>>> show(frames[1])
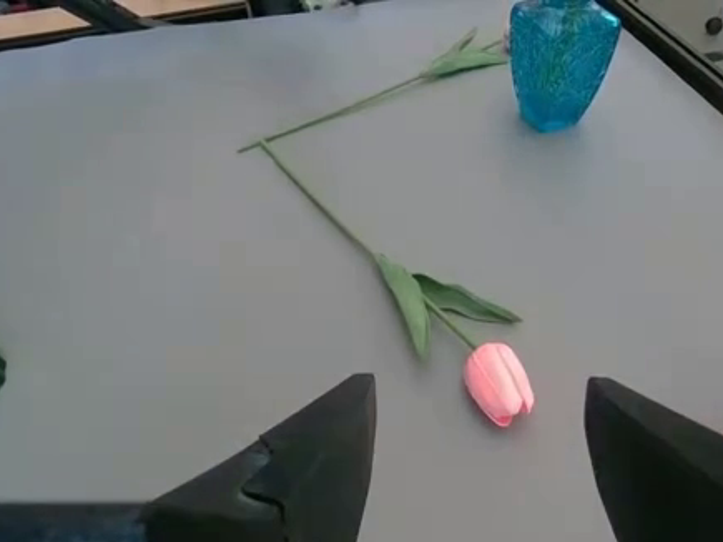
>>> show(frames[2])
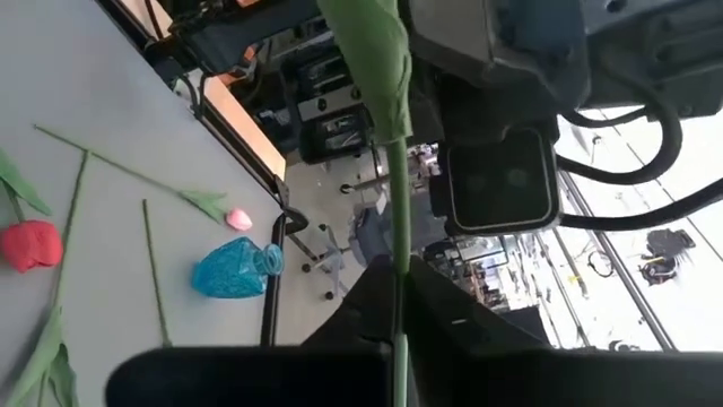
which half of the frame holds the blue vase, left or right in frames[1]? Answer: right
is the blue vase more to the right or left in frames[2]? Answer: left
